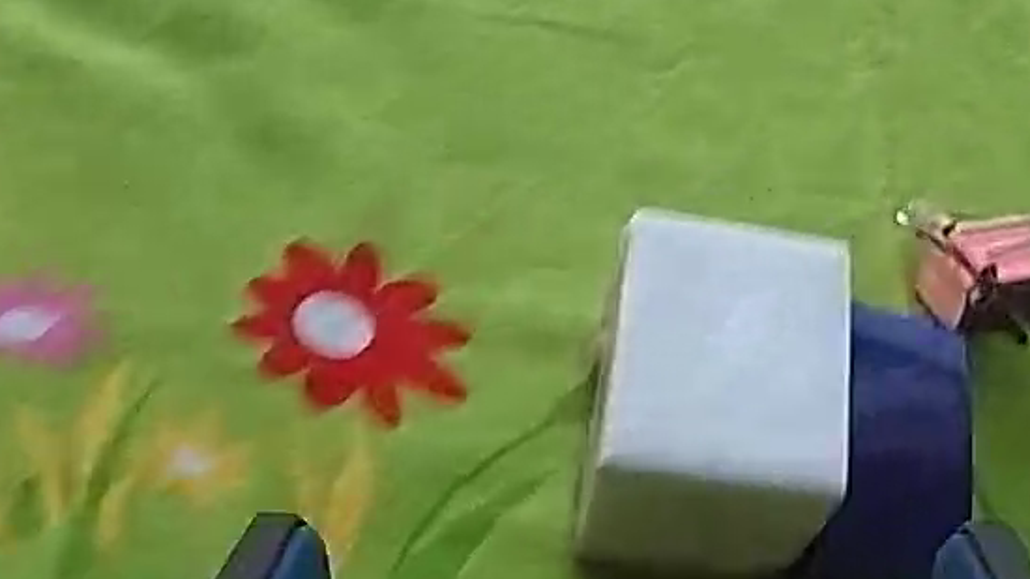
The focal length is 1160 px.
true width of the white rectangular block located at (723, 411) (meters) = 0.034
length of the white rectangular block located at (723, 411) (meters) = 0.054
